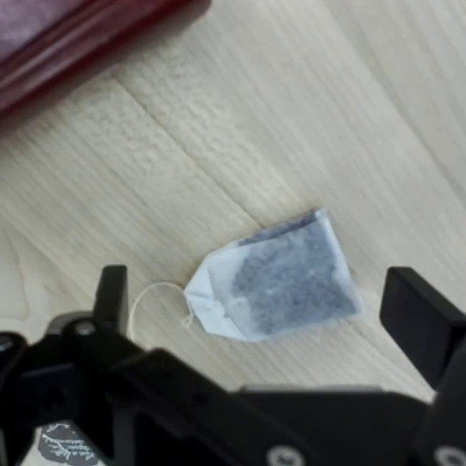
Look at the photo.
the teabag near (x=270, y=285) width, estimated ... 6cm
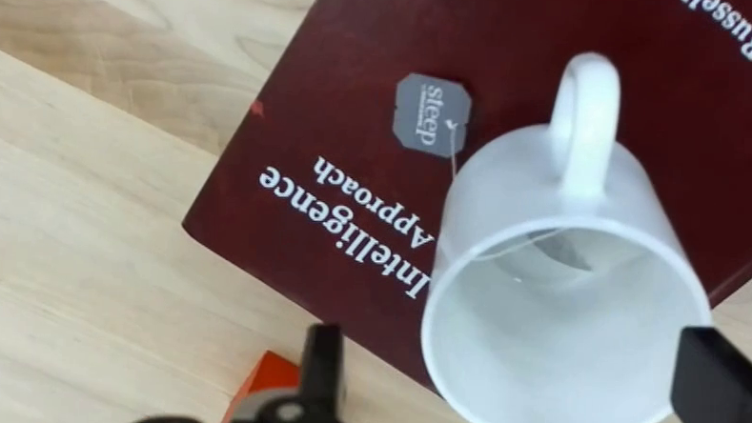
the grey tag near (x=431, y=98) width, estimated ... 3cm
